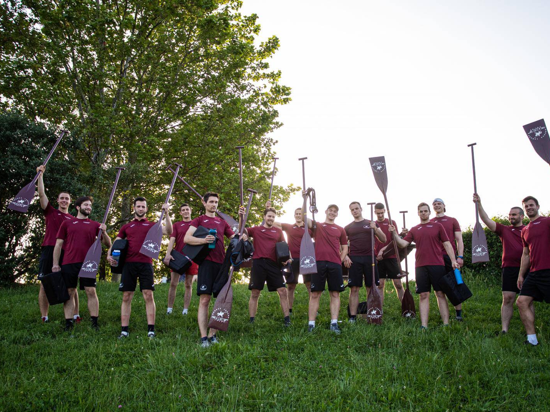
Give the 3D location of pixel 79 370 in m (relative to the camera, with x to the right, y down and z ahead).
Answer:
(-2.24, 1.90, 4.22)

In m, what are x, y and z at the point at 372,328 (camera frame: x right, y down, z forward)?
(1.48, 1.86, 5.41)

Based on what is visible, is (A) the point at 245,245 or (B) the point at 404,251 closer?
(A) the point at 245,245

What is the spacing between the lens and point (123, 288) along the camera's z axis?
5.50 meters

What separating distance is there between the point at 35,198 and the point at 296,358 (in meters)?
8.46

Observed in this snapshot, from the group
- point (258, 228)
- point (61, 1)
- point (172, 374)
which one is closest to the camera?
point (172, 374)

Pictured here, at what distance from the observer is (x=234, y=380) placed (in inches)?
155

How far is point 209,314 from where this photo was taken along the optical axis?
22.2ft

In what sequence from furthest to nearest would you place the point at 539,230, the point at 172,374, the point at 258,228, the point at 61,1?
the point at 61,1, the point at 258,228, the point at 539,230, the point at 172,374

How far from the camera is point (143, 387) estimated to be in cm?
384

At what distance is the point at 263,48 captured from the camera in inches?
568

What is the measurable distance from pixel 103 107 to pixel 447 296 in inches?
453

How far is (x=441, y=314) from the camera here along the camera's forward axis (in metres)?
5.77

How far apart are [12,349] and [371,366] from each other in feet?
14.8

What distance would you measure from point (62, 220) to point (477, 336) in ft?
23.2

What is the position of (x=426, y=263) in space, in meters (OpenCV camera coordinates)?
(2.42, 0.93, 5.69)

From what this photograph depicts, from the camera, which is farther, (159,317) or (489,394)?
(159,317)

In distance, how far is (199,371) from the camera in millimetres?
4118

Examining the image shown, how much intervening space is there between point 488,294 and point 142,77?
12.4 m

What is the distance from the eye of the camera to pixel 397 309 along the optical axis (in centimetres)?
710

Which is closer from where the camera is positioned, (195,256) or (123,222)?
(195,256)

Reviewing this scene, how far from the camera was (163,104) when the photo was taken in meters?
12.6

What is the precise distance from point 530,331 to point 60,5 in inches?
575
